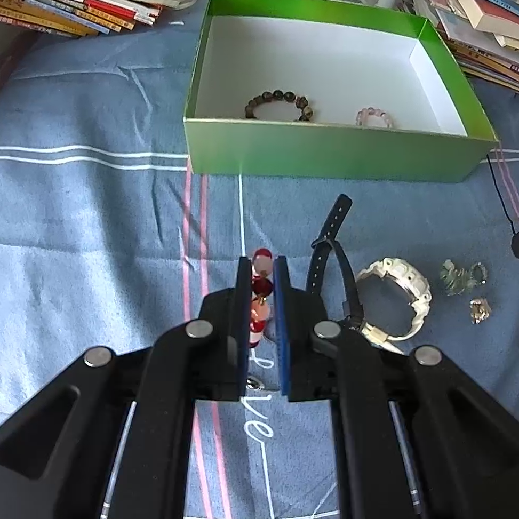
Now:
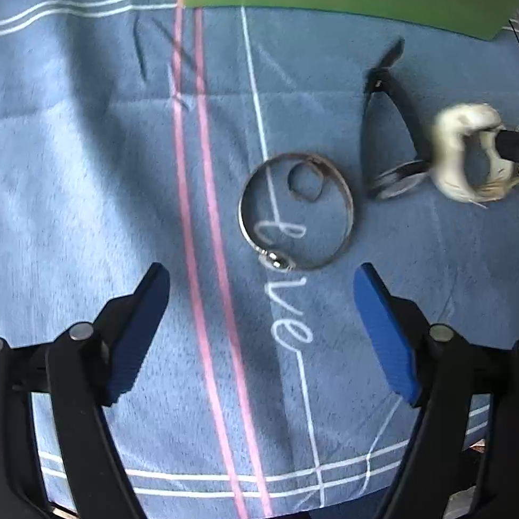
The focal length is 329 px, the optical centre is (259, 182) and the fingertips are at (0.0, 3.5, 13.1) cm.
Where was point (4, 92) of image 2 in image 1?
[47, 224]
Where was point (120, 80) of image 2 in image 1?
[142, 237]
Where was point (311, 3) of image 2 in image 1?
[297, 172]
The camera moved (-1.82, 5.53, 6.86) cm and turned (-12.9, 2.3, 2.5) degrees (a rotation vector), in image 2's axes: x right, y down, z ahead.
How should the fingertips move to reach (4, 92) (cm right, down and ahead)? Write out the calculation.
In image 1: (47, 224)
Lens distortion: too large to triangulate
Depth: about 17.4 cm
Right of the camera: about -18.1 cm
Down from the camera: about -6.4 cm
From the fingertips = (right, down, depth) - fingertips = (-18.1, -6.4, 17.4) - (0.0, 3.5, 13.1) = (-18.1, -9.9, 4.3) cm
Between the fingers? no
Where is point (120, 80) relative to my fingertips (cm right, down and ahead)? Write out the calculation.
In image 1: (142, 237)
Lens distortion: too large to triangulate
Depth: about 18.3 cm
Right of the camera: about -8.6 cm
Down from the camera: about -6.3 cm
From the fingertips = (right, down, depth) - fingertips = (-8.6, -6.3, 18.3) - (0.0, 3.5, 13.1) = (-8.6, -9.8, 5.2) cm
Between the fingers? no
